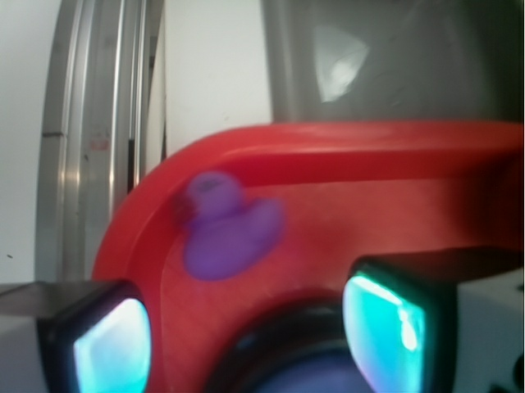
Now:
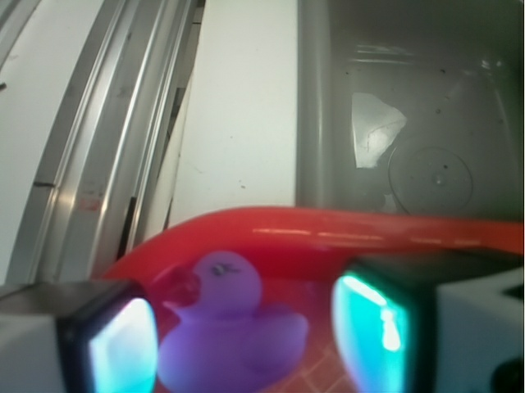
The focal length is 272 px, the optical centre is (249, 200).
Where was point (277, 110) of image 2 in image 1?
[247, 46]
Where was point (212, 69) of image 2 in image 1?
[183, 14]
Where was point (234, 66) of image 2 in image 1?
[202, 10]
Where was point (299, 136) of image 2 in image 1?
[269, 67]
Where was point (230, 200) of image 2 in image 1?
[217, 130]
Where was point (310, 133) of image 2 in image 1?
[279, 64]
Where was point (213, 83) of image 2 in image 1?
[185, 27]
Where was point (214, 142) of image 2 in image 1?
[194, 82]
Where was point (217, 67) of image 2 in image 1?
[187, 12]
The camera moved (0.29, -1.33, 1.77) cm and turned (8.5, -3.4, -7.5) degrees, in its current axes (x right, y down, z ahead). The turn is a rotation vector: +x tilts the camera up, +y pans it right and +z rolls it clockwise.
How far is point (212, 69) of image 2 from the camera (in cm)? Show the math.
In image 1: (183, 14)
Lens distortion: too large to triangulate
Depth ≈ 11.6 cm
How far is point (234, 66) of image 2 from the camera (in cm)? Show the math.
In image 1: (202, 10)
Lens distortion: too large to triangulate
Depth ≈ 11.6 cm
